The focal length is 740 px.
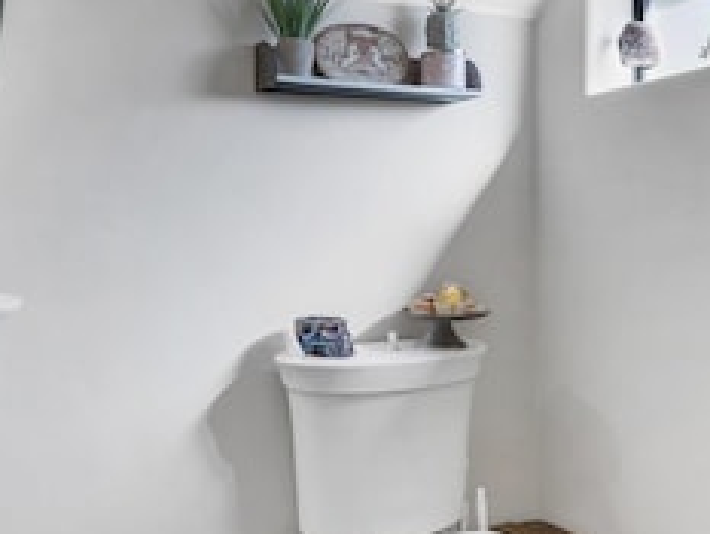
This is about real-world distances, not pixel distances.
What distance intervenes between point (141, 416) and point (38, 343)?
0.27 m

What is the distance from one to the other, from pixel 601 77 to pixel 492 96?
0.86 ft

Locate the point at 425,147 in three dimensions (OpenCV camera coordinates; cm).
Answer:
(15, -29, 184)

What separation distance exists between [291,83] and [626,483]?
1.19 metres

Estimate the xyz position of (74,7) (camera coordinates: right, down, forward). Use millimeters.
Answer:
(-572, -516, 1423)

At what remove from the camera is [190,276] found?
1.55 metres

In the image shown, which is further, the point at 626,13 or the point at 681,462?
the point at 626,13

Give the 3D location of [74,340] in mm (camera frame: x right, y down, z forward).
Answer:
(-582, 150, 1438)

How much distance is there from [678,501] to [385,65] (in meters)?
1.16

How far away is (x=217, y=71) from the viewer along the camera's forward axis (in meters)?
1.57

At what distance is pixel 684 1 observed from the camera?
6.28 ft

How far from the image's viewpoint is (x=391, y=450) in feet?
5.13

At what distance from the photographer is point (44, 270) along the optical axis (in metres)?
1.40

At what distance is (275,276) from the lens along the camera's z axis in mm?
1649

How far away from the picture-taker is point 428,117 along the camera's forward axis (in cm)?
184

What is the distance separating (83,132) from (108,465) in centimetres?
69

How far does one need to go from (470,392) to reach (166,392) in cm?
68

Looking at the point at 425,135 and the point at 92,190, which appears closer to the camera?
the point at 92,190

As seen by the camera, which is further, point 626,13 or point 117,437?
point 626,13

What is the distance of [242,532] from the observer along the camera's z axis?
1.63 m

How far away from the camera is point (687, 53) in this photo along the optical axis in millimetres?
1886
